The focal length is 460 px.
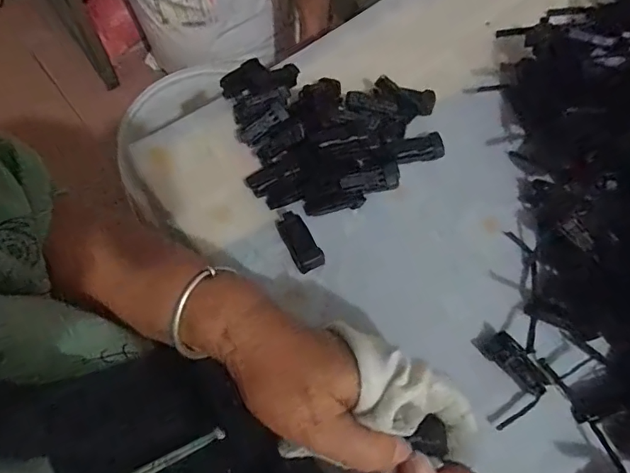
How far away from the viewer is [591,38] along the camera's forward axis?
408 millimetres

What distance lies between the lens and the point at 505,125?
42.7 cm

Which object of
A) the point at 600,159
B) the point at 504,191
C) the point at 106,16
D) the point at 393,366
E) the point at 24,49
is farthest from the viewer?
the point at 24,49

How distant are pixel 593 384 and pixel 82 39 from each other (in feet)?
4.350

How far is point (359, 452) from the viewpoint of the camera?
0.218 m

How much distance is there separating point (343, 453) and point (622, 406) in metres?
0.216

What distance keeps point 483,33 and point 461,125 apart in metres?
0.126

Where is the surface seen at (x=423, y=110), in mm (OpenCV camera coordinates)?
(98, -114, 422)

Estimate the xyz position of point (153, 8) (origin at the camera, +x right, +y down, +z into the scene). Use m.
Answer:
(-0.319, -0.448, 0.895)

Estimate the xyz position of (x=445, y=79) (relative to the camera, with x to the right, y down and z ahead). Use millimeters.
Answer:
(126, -152, 451)

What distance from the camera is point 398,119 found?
0.412 meters

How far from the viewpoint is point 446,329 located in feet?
1.124

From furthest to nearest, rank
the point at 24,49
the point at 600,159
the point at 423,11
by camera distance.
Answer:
the point at 24,49 > the point at 423,11 > the point at 600,159

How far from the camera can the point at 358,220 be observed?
0.378 meters

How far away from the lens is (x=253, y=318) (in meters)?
0.243

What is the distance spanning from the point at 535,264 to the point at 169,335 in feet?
0.922

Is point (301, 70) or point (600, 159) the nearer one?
point (600, 159)

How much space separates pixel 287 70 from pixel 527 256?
0.262m

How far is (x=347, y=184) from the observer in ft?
1.227

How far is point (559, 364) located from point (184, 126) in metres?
0.360

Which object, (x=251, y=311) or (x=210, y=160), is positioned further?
(x=210, y=160)

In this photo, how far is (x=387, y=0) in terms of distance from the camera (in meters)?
0.481
